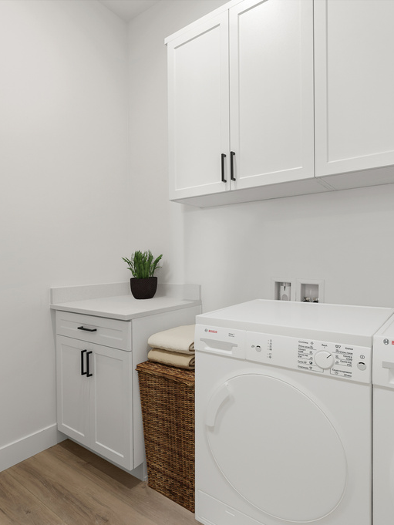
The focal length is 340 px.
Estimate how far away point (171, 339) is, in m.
1.63
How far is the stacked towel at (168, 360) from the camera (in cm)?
159.2
